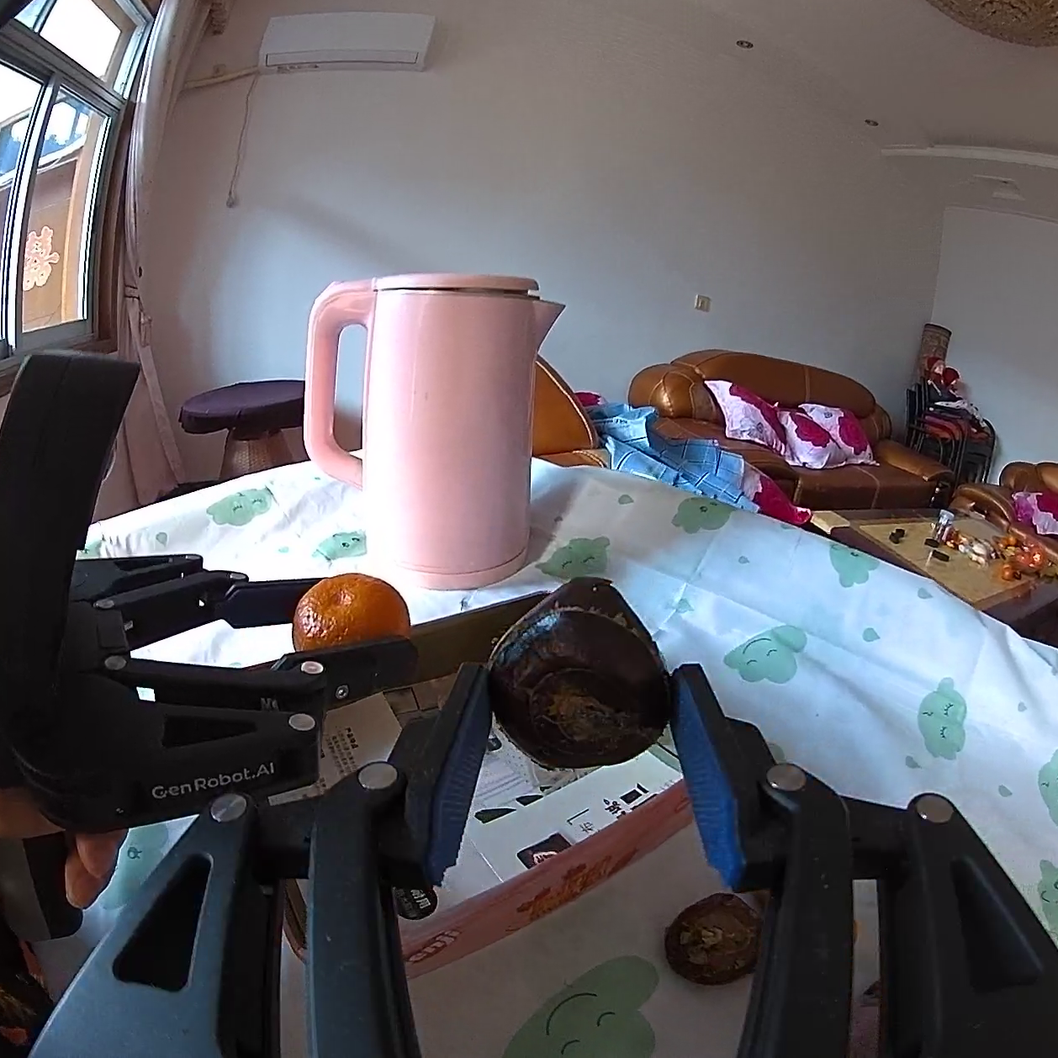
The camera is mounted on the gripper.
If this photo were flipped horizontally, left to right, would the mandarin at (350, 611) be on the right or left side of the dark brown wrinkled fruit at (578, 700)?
right
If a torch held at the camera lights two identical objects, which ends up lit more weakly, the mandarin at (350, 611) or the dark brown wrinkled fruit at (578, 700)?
the mandarin
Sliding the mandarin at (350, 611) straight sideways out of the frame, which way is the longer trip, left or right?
right
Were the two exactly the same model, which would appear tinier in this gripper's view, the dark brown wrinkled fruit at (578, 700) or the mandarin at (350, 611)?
the mandarin
